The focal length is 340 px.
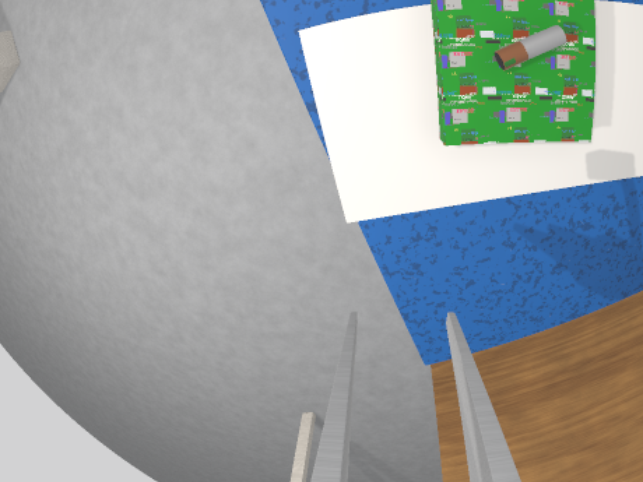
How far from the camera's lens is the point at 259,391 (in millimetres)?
1653

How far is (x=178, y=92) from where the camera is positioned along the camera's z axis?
3.042 ft

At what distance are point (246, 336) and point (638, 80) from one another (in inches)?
58.55

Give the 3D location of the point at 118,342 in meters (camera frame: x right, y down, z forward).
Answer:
(-1.194, 0.584, 1.699)

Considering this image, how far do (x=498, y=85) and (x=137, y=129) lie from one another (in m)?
1.119

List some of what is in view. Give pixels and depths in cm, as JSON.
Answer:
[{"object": "battery", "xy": [530, 46], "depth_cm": 20.5}, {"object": "book", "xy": [501, 6], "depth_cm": 20.7}]

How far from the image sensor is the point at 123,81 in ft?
3.052

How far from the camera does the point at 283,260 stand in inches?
46.30

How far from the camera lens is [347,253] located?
3.668 ft

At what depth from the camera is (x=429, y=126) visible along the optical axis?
0.300m

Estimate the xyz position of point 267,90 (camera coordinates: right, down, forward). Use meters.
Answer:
(-0.161, -0.414, 0.886)

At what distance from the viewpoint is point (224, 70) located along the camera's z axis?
0.873m

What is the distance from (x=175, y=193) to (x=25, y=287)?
166.2cm

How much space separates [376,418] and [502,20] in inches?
71.88

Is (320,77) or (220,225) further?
(220,225)

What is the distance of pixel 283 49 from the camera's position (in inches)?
11.35

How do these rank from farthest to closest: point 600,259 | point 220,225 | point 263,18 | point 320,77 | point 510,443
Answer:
1. point 220,225
2. point 263,18
3. point 510,443
4. point 600,259
5. point 320,77
